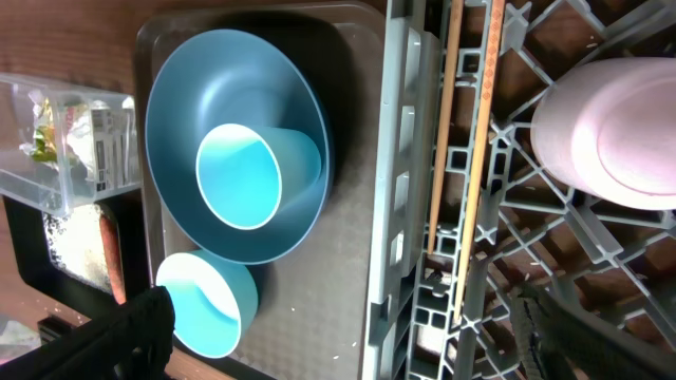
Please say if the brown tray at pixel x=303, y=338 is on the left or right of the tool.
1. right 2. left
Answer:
2
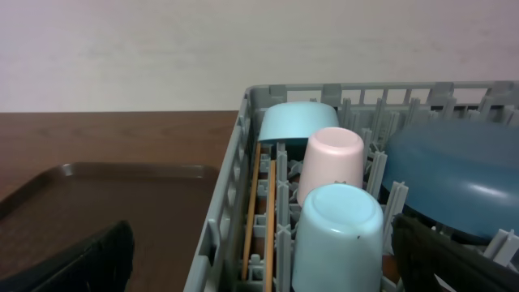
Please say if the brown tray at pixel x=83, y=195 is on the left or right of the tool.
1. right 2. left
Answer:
2
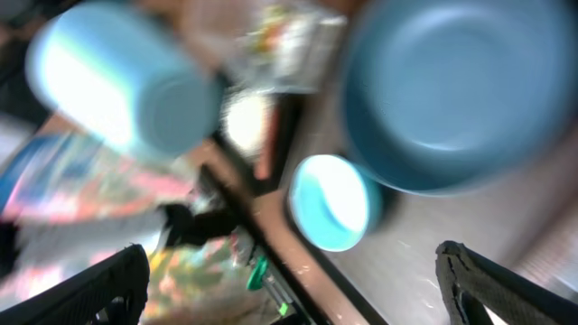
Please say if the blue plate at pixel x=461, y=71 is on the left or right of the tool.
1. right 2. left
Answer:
1
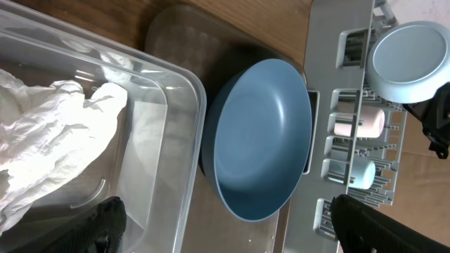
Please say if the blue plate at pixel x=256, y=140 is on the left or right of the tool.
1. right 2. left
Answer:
1
